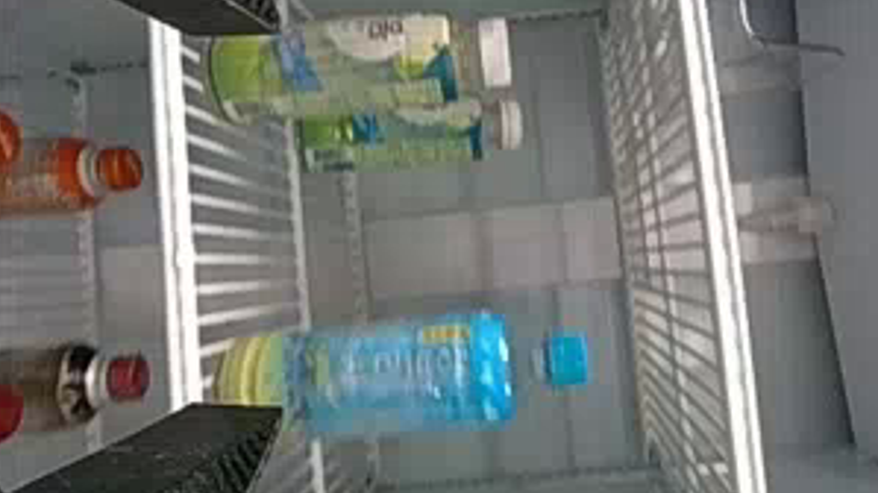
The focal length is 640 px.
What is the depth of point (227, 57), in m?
0.37
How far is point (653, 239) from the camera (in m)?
0.54
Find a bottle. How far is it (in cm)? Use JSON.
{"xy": [63, 177], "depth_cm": 50.5}
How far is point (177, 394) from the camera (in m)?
0.33
